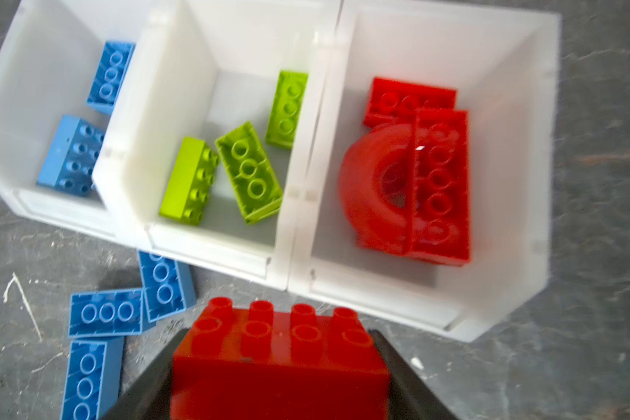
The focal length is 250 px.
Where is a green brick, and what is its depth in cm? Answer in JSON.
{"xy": [246, 163], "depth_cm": 18.7}
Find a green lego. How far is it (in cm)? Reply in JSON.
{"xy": [292, 81], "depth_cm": 22.0}
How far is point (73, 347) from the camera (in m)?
0.196
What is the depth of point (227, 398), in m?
0.066
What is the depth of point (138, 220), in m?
0.174
